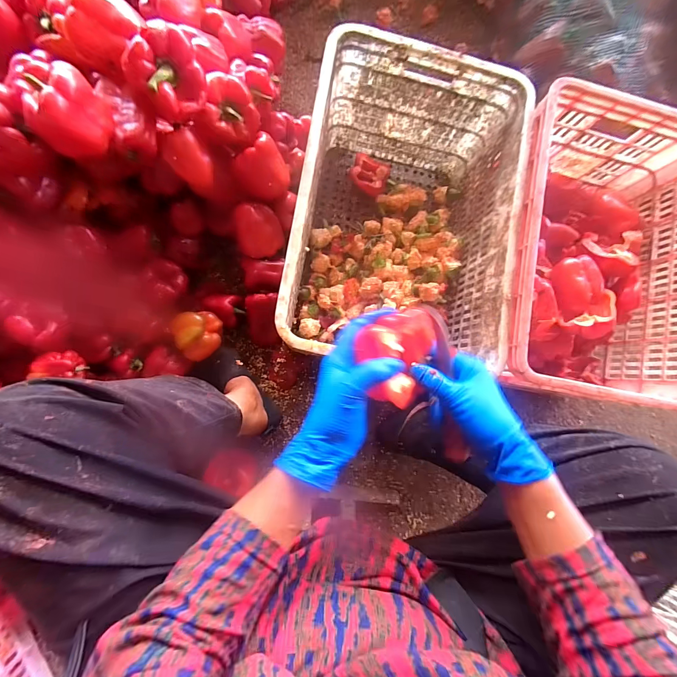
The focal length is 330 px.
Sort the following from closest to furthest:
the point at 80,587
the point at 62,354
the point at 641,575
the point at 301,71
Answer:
the point at 80,587, the point at 641,575, the point at 62,354, the point at 301,71

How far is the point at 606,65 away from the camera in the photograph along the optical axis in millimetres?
661

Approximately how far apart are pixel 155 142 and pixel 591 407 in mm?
1084

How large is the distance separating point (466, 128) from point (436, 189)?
0.445 ft

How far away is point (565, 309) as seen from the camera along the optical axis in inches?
24.81

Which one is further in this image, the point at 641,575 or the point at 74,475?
the point at 641,575

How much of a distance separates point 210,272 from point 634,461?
0.761 meters

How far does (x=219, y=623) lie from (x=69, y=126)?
0.581 metres

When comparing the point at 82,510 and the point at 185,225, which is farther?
the point at 185,225

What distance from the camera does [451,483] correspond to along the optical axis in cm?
76.2

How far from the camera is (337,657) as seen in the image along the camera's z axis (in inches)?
10.53

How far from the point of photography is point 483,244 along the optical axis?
0.591m

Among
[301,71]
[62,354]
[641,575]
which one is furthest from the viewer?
[301,71]

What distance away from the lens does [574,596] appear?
0.273 meters

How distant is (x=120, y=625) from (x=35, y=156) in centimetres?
57.6

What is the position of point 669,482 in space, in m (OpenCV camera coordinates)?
(0.342, 0.149, 0.336)

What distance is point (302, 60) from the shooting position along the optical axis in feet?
2.647

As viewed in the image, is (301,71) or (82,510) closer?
(82,510)

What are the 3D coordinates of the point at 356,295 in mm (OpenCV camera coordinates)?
(39, -91, 696)

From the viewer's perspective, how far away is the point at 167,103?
468 millimetres

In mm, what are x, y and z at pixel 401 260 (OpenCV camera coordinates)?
(136, -169, 706)

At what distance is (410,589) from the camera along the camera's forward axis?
0.350 meters

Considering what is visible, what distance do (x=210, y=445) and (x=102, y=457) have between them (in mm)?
199
